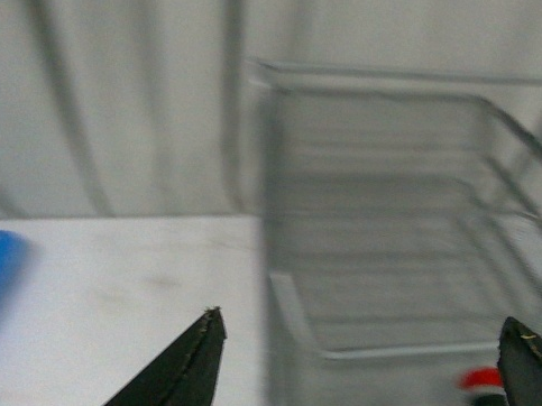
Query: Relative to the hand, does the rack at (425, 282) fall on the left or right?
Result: Right, judging by the image.
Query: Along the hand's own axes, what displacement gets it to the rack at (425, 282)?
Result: Shift 12.0 cm right, 24.6 cm down and 32.7 cm forward.
